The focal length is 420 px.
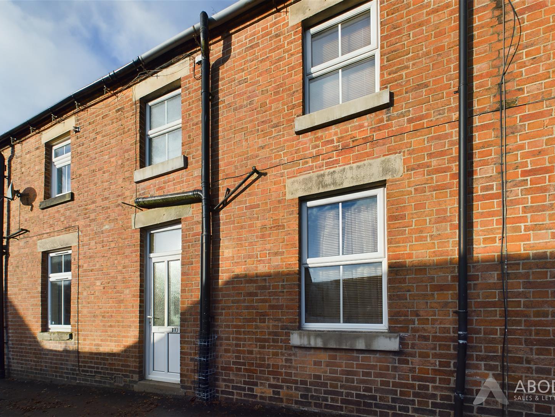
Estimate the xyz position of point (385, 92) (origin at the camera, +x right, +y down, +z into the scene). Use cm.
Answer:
(127, -135, 492)

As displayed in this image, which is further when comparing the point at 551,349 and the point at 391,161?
the point at 391,161

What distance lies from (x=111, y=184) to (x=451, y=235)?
6.17m

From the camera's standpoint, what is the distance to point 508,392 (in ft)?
12.9

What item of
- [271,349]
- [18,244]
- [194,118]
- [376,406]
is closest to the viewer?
[376,406]

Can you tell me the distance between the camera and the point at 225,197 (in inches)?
242

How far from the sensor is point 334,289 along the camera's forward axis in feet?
17.4

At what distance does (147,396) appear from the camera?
668cm

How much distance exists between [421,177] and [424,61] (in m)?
1.33

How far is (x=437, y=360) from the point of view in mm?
4343

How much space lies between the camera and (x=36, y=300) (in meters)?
9.22

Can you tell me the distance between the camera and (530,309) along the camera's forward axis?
392 centimetres

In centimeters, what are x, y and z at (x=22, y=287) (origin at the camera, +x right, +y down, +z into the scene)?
(-594, 184, 968)

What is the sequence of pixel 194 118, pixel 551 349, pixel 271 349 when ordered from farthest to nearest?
1. pixel 194 118
2. pixel 271 349
3. pixel 551 349

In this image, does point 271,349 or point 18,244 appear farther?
point 18,244

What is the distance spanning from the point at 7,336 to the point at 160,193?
20.4 ft

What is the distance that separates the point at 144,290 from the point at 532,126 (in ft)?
20.4

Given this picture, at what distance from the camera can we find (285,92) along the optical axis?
231 inches

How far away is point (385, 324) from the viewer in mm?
4826

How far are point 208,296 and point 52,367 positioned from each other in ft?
16.2

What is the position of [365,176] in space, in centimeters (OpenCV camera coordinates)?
(104, -38, 500)

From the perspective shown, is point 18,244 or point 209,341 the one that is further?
point 18,244

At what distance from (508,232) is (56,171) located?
30.5 feet
